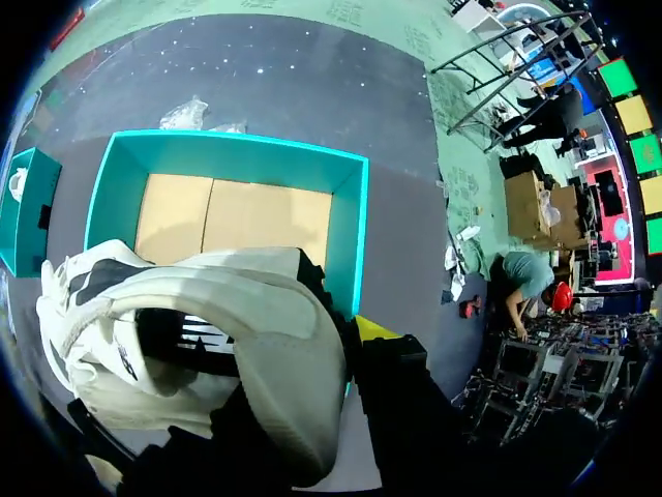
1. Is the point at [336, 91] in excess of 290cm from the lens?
No.
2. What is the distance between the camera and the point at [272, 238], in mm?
345mm.
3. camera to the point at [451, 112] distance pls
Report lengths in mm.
1637mm.
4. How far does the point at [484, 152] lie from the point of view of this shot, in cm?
171.7cm.
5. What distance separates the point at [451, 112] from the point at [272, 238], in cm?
214.4cm.
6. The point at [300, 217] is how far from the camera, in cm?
36.1cm.
